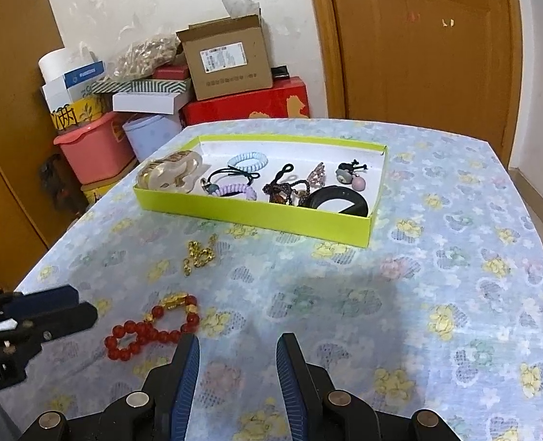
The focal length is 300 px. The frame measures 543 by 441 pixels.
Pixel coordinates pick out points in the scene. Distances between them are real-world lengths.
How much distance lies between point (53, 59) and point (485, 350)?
3.931ft

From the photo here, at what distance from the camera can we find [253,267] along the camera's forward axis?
25.0 cm

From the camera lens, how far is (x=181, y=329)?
20.3 cm

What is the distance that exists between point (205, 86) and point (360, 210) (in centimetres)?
78.2

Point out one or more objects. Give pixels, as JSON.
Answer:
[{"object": "light-blue hair tie", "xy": [248, 160]}, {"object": "purple coil tie", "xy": [234, 191]}, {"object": "black bangle", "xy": [339, 193]}]

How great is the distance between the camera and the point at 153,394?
2.78 inches

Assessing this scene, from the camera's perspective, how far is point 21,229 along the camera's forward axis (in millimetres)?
670

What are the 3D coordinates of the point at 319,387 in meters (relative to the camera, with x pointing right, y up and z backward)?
(0.016, -0.051, -0.081)

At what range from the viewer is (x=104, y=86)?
774 mm

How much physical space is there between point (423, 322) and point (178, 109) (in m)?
0.87

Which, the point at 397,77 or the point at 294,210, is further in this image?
the point at 397,77

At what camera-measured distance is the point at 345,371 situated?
16.7cm

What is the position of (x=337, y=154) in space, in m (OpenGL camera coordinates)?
(0.084, 0.086, -0.369)

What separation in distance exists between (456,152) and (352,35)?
712 millimetres

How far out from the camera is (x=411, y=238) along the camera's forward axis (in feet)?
0.83

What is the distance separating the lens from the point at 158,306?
0.22 metres

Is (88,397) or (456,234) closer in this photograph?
(88,397)

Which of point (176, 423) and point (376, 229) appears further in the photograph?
point (376, 229)
